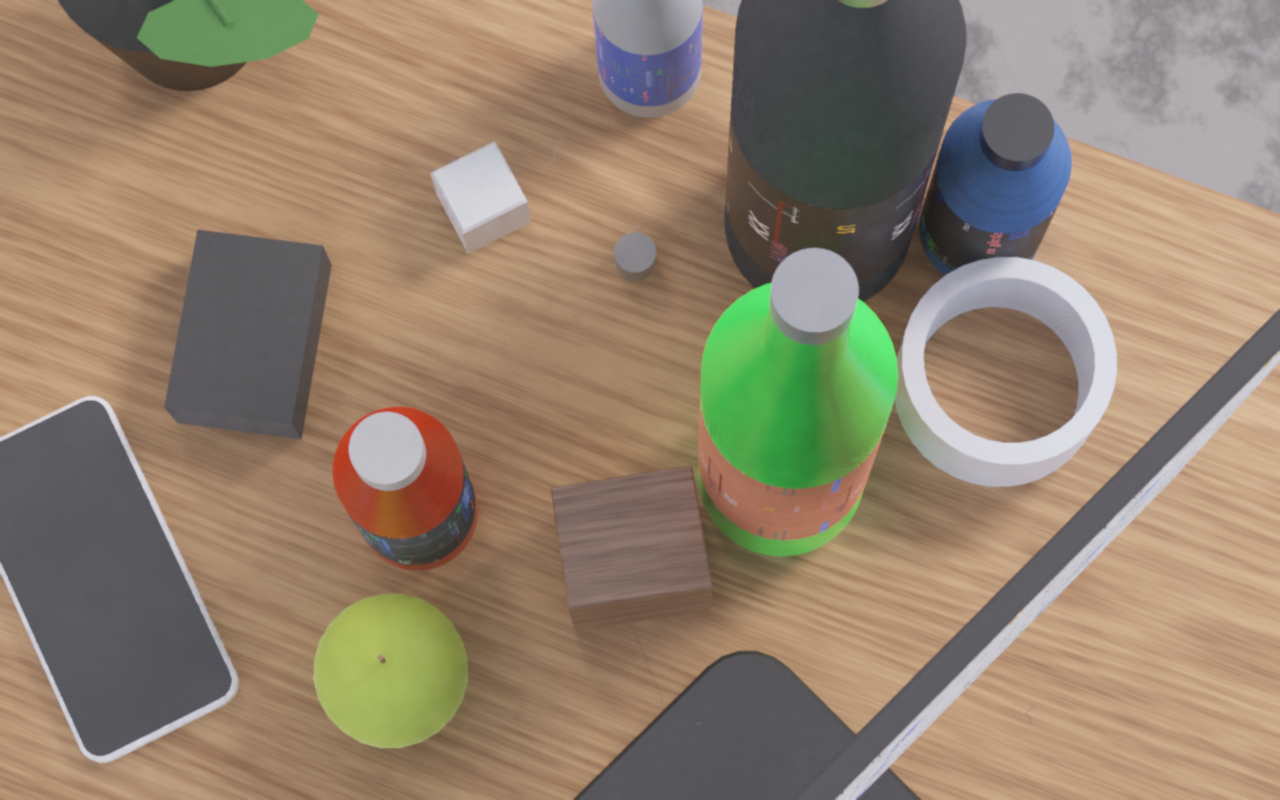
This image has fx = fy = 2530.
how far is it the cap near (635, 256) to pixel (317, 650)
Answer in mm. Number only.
233

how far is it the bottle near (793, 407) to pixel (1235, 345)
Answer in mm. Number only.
320

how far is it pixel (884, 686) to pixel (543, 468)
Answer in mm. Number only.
184

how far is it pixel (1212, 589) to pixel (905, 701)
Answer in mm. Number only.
508

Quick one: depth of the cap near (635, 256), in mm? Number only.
1169

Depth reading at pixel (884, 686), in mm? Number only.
1135

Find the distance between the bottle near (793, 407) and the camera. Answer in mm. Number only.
938

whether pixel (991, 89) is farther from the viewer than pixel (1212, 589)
yes

